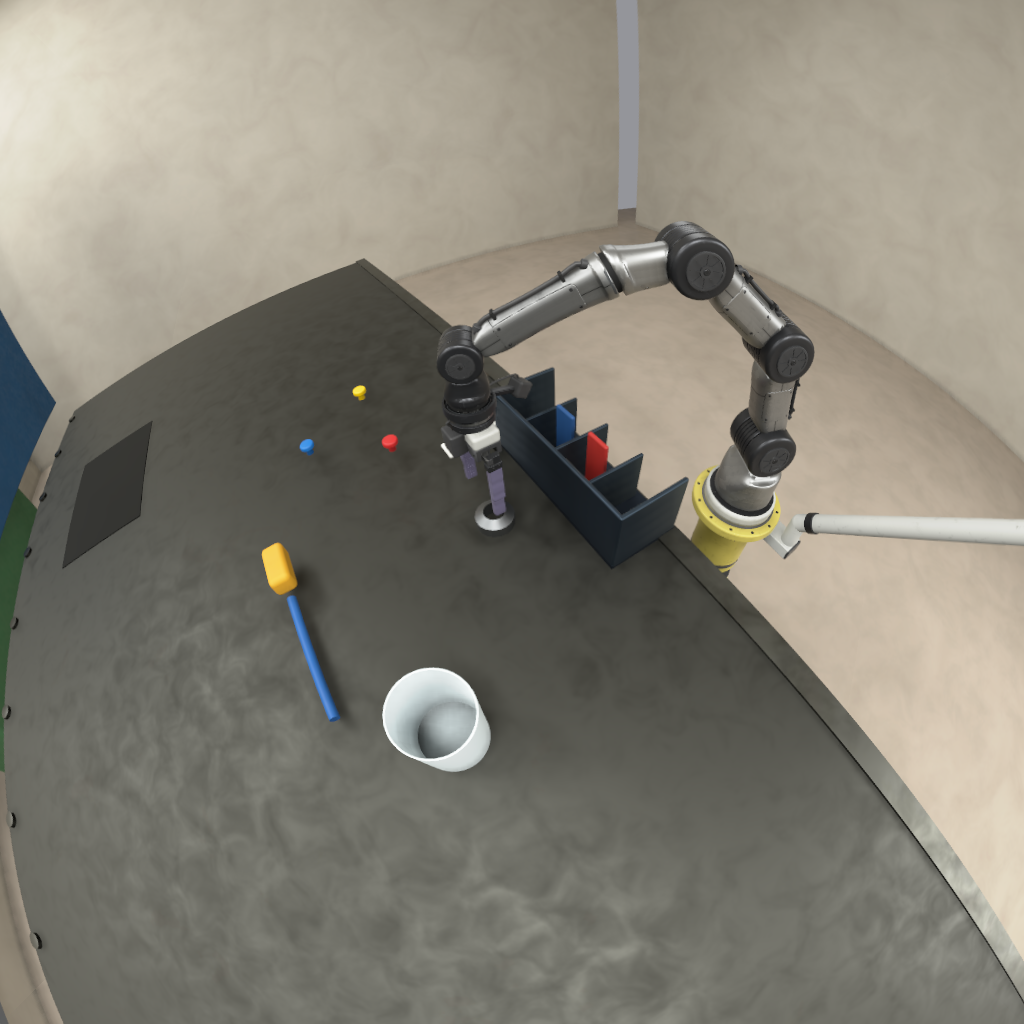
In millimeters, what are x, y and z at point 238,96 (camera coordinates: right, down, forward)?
(-1998, -3035, 1846)

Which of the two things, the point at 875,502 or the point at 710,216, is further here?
the point at 710,216

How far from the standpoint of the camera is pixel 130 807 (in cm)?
42.0

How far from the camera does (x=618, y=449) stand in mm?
2094

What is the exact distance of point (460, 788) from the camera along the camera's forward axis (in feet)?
1.563

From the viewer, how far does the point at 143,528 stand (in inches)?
30.95

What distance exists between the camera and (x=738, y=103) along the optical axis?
8.241 feet

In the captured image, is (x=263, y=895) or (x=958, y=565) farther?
(x=958, y=565)

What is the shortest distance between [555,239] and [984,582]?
15.441ft

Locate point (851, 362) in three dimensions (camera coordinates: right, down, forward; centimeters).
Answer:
(251.6, -110.8, 256.1)

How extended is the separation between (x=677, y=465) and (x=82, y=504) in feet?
7.530

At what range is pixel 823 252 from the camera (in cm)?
280.4

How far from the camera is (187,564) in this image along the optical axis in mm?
716

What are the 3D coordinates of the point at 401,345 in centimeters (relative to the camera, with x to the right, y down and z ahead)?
(-29.4, -44.2, 112.1)

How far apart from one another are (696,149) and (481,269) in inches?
102.29

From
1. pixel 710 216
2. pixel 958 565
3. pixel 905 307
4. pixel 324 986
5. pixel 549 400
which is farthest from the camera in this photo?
pixel 710 216

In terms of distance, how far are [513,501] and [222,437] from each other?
2.518 ft

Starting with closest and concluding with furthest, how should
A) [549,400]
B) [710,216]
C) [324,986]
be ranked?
[324,986] → [549,400] → [710,216]

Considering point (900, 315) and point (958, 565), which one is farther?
point (900, 315)

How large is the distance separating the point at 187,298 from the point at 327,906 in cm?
404.5

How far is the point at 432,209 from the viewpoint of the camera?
11.123ft

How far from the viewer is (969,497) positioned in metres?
1.721

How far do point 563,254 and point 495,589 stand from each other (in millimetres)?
4134
